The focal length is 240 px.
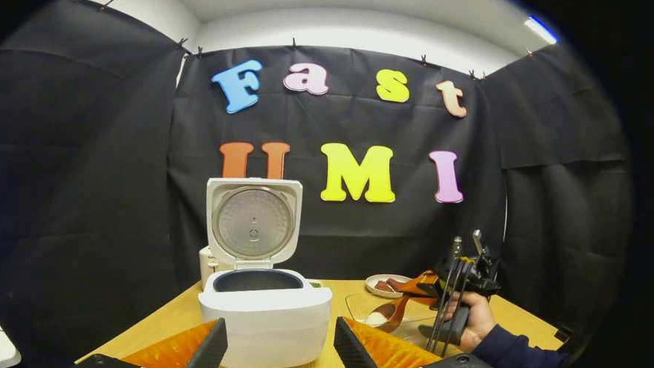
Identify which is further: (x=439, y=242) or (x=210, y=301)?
(x=439, y=242)

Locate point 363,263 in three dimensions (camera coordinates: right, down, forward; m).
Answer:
(0.164, 0.374, 0.941)

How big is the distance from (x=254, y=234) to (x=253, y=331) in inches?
11.54

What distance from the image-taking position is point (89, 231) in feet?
1.519

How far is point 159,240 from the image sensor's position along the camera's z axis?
0.755m

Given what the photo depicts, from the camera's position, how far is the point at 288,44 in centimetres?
106.0

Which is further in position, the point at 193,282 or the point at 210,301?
the point at 193,282

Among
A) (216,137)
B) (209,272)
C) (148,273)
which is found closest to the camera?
(209,272)

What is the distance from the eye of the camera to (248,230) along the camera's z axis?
1.698ft

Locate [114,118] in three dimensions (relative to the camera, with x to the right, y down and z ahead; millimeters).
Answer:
(-760, -331, 577)

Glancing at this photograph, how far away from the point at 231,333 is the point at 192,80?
1.196 m

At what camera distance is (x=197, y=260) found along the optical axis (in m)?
0.846

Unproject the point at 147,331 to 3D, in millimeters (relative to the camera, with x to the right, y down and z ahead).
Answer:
(-381, 349, 296)

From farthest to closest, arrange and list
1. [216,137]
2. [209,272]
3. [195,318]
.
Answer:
[216,137] → [209,272] → [195,318]

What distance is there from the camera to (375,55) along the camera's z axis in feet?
3.587

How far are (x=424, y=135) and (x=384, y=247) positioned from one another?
0.613 meters

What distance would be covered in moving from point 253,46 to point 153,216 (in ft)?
3.523

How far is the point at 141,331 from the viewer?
287 mm

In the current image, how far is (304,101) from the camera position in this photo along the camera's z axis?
1.013 meters

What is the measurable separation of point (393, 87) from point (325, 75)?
1.122ft

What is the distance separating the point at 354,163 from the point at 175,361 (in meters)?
0.983

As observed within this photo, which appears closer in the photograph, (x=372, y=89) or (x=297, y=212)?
(x=297, y=212)

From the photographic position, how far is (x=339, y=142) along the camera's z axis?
1015mm
